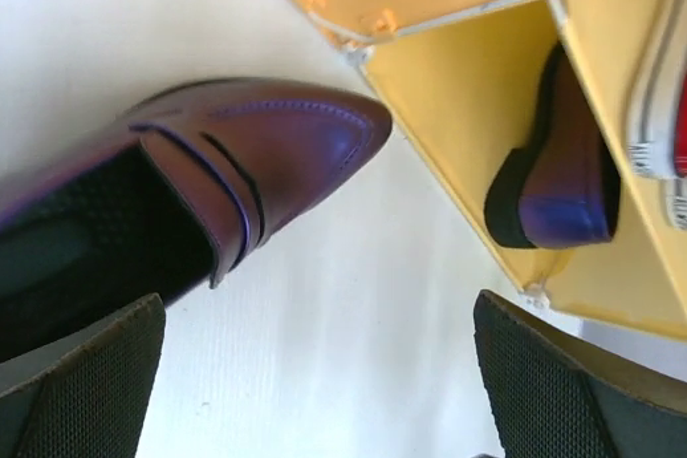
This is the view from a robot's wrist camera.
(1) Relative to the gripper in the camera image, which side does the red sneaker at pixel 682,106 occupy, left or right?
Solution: Right.
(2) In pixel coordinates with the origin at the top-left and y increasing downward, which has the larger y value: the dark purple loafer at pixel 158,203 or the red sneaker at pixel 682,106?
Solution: The dark purple loafer.
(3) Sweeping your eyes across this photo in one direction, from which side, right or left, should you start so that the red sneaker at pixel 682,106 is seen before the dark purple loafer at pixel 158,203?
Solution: Right.
